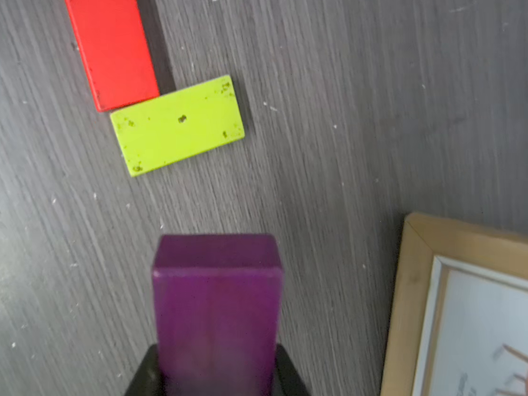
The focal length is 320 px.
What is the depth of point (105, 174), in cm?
16.5
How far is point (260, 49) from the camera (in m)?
0.17
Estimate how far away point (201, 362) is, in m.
0.08
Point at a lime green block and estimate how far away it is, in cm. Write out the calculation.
Position in the image: (190, 121)
Edge pixels: (120, 145), (237, 106)
Size in the image = √((237 − 120)² + (145 − 106)²) = 123 px
Real size ≈ 6.0 cm
Distance from the camera = focal length × real size ÷ size in the image = 320 × 6.0 ÷ 123 = 15.6 cm
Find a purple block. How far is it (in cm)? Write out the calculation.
Position in the image: (215, 275)
Edge pixels: (158, 338), (275, 338)
Size in the image = 275 − 158 = 117 px
Real size ≈ 2.8 cm
Distance from the camera = focal length × real size ÷ size in the image = 320 × 2.8 ÷ 117 = 7.7 cm
